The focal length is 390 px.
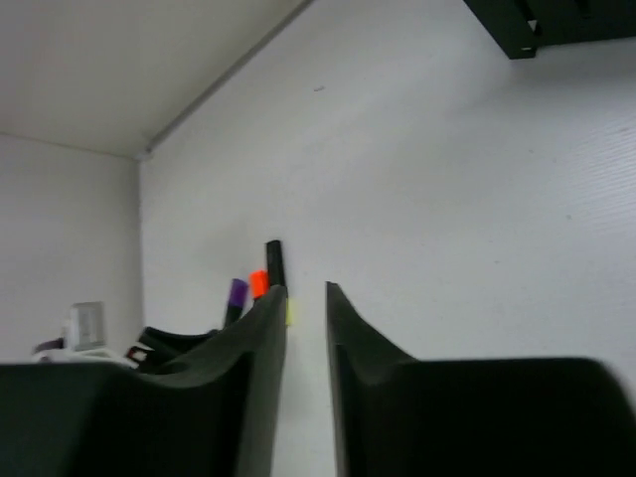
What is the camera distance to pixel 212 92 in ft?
2.120

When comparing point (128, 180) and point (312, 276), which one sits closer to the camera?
point (312, 276)

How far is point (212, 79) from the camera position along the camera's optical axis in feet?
2.123

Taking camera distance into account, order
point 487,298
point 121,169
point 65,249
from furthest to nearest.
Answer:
point 121,169 > point 65,249 > point 487,298

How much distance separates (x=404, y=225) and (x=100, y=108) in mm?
599

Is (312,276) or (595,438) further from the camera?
(312,276)

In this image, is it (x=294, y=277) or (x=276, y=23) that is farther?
(x=276, y=23)

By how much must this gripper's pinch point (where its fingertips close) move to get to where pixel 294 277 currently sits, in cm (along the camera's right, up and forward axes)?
(-2.5, -2.4, 32.3)

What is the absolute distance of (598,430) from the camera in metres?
0.030

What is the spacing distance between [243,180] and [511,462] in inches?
21.86

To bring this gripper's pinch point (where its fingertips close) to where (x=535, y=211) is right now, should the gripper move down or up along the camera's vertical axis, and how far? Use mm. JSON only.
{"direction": "up", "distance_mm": 42}

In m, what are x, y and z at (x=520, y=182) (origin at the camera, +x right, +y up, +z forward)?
(0.156, 0.046, 0.305)

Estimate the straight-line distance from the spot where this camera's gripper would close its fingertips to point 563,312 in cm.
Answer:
22.3

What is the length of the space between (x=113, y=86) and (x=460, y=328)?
63.2 cm

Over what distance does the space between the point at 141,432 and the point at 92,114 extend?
0.797m

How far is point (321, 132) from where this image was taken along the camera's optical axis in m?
0.460

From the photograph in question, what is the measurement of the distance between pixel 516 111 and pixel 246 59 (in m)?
0.418

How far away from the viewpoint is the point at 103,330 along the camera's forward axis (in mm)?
341

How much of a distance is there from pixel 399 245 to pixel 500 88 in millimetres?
158

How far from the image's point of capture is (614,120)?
0.265 meters

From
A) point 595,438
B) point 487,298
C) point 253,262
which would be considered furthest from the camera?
point 253,262

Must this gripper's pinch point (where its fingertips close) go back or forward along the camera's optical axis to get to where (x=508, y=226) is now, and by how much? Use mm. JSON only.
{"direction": "forward", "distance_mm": 160}

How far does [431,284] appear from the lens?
1.149 ft

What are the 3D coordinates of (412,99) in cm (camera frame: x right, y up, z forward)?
(9.0, 13.7, 37.8)

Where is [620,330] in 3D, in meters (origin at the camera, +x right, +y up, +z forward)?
(0.198, -0.059, 0.255)

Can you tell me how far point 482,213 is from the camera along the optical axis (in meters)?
0.323

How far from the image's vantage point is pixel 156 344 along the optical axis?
0.339m
